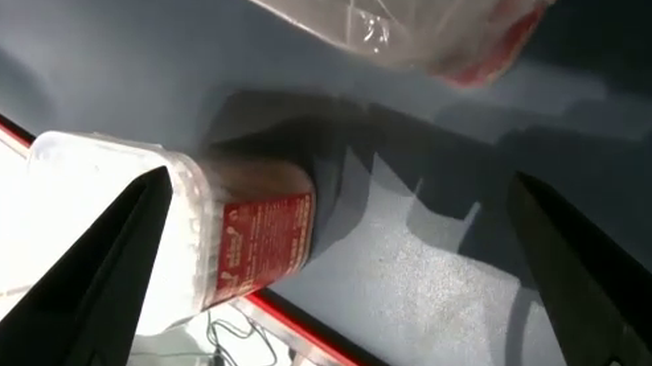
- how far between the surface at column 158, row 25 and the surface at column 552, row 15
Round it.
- 0.19m
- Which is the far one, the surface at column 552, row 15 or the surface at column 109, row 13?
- The surface at column 109, row 13 is the farther one.
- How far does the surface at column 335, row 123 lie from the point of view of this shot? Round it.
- About 0.20m from the camera.
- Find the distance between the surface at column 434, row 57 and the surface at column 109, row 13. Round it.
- About 0.22m.
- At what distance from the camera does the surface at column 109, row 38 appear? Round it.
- About 0.25m.
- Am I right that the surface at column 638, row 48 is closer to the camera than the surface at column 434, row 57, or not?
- No.
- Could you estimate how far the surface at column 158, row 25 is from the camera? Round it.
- About 0.23m.
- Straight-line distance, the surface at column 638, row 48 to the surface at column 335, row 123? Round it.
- 0.11m
